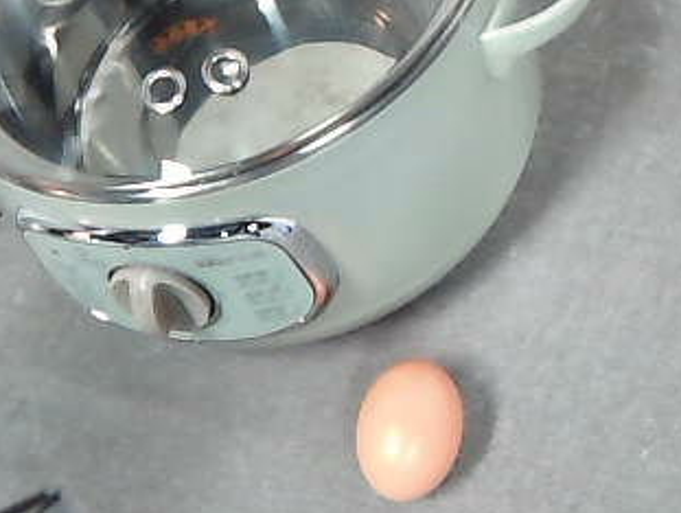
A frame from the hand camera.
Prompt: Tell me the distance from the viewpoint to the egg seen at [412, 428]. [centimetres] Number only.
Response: 37.8

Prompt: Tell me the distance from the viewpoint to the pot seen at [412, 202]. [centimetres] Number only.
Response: 37.7

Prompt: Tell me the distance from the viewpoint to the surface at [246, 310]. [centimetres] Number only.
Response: 38.9

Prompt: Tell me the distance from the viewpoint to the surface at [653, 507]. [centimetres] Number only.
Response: 37.2

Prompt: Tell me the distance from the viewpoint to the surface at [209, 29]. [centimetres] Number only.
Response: 49.6

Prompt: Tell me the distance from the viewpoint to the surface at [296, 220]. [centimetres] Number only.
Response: 35.8

